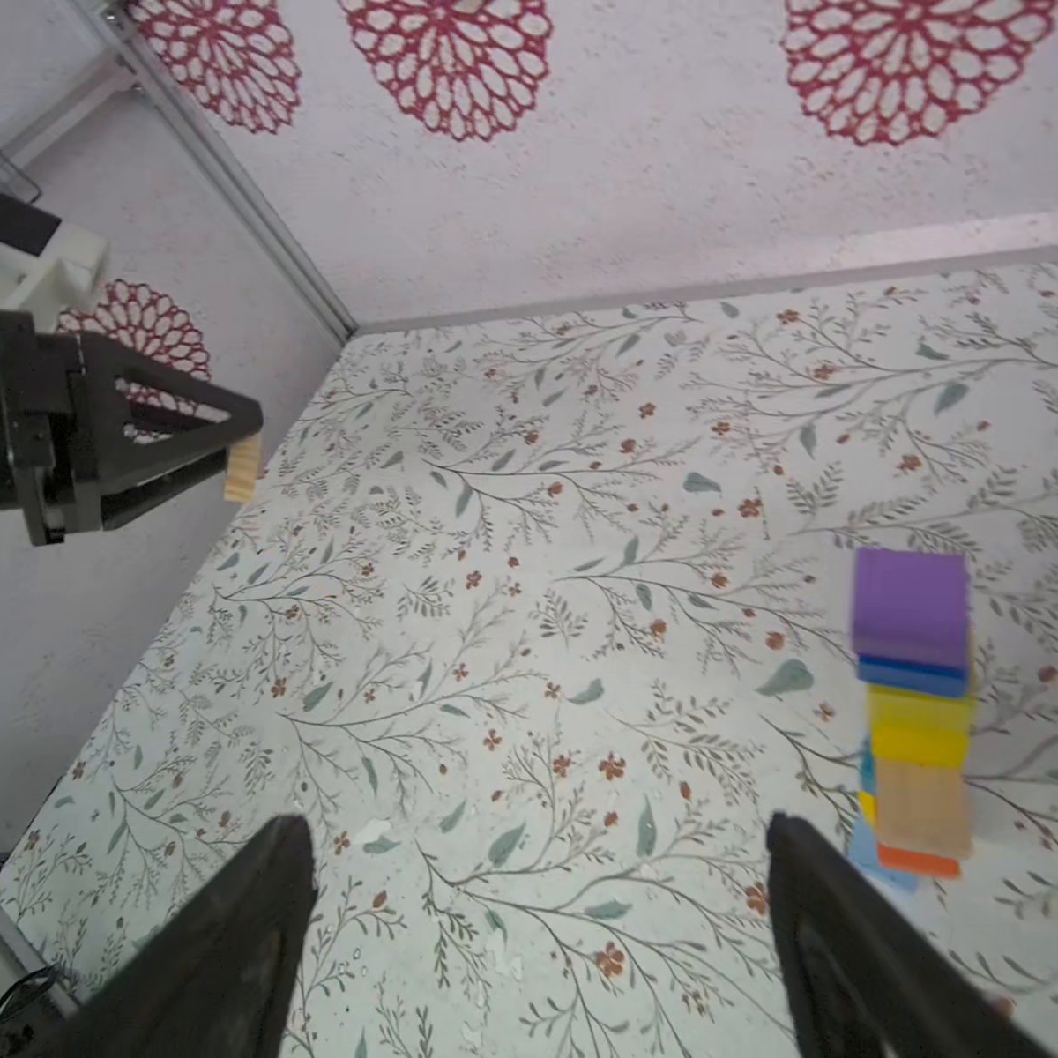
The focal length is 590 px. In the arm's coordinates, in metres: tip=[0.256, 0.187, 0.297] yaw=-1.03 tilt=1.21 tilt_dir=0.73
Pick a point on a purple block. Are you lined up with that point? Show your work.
Purple block: at (912, 589)
Spot straight below the gripper: (784, 978)
Offset right in the image: about 0.083 m
Offset up in the image: about 0.076 m
Image right, in the arm's axes = (cos(yaw), sin(yaw)) = (cos(-1.03), sin(-1.03)) = (0.515, -0.857)
Image up, in the arm's axes = (-sin(yaw), cos(yaw)) = (0.857, 0.515)
Move = offset right * image right + offset up * image up = 0.083 * (0.515, -0.857) + 0.076 * (0.857, 0.515) = (0.108, -0.032) m
Target = tip + move = (0.256, 0.187) + (0.108, -0.032) = (0.364, 0.155) m
Distance to move = sqrt(0.108^2 + (-0.032)^2) = 0.113 m
Lined up (within 0.02 m)? 0.113 >= 0.02, so no
